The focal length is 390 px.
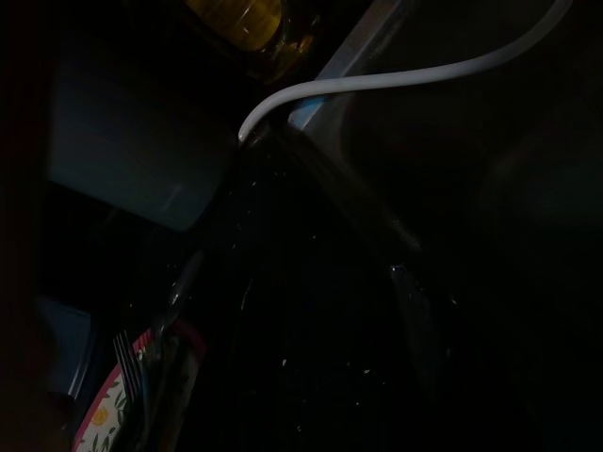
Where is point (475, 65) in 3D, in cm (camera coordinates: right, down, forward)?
(12.2, -11.5, 27.7)

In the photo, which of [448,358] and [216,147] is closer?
[448,358]

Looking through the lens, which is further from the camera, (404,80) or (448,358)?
(404,80)

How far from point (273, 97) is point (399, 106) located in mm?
103

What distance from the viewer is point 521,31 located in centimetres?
31.0

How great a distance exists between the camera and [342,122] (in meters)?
0.303

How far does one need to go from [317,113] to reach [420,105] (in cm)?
8.6

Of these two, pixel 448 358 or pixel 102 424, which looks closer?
pixel 448 358

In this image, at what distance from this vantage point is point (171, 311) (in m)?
0.242

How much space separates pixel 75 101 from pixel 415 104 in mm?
255

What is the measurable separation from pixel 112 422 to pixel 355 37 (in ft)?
1.135

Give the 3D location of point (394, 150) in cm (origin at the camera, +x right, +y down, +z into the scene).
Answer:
(7.1, -6.0, 31.3)

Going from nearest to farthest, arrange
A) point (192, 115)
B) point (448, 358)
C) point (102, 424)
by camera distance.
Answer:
point (448, 358), point (102, 424), point (192, 115)

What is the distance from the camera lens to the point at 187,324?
228 millimetres

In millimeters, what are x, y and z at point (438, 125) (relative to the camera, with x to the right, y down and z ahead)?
(113, -85, 329)

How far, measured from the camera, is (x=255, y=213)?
0.877 ft

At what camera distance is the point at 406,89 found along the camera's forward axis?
1.012 feet

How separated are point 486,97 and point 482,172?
0.223 ft

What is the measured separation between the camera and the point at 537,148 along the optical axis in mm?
344

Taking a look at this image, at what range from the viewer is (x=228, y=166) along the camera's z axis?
1.069ft

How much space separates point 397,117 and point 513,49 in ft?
0.306

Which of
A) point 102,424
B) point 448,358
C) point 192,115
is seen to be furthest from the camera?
point 192,115

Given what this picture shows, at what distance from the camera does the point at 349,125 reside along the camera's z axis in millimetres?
302
